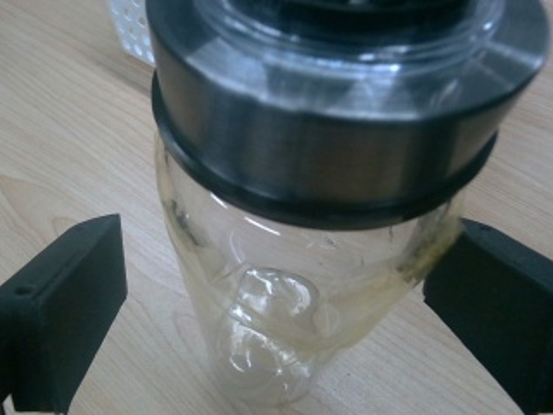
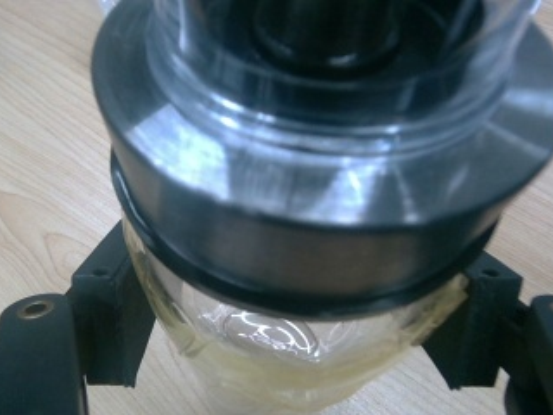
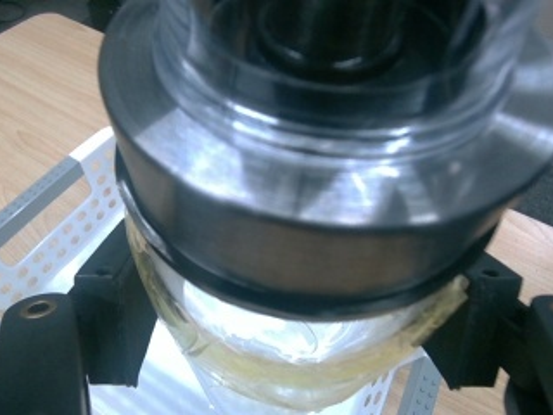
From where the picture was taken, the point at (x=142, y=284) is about 7.7 cm away.
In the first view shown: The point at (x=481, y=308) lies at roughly 8.6 cm from the camera.
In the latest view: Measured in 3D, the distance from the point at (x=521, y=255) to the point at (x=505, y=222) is 3.3 cm.
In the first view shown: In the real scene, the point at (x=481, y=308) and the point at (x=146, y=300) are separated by 15.8 cm, point to point.
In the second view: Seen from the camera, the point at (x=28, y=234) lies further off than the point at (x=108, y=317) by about 14.1 cm.
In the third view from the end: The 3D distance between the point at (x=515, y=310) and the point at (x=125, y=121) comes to 25.7 cm.
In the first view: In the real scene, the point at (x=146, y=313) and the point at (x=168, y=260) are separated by 3.2 cm, point to point.
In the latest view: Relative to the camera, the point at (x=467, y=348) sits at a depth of 7.6 cm.
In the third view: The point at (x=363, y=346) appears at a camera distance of 7.2 cm.
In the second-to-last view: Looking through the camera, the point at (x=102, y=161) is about 24.2 cm away.
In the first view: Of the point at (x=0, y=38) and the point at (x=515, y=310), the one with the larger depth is the point at (x=0, y=38).
